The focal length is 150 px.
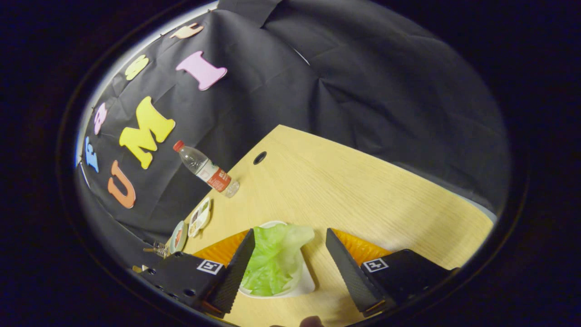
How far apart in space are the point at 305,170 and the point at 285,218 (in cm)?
11.2

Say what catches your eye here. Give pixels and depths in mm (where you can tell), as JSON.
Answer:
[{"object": "desk", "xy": [345, 190], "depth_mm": 192}, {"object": "lettuce leaf", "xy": [274, 259]}]

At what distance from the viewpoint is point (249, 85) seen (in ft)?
2.036

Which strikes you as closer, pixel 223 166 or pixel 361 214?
pixel 361 214

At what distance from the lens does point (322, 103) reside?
791 mm

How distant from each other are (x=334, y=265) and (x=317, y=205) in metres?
0.104

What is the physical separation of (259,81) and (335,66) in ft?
1.292

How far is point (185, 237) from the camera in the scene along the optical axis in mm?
370

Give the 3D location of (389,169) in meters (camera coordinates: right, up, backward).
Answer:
(0.130, -0.005, -0.170)

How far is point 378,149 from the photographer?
0.827m

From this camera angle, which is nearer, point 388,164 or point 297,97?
point 388,164

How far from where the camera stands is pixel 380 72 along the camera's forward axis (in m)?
0.372

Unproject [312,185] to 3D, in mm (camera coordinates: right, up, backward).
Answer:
(30, -36, -239)

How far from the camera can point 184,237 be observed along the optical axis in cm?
36.6

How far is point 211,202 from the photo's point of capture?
0.452 metres

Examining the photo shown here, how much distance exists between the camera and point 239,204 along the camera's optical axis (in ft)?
1.080

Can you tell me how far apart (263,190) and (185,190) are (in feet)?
2.086
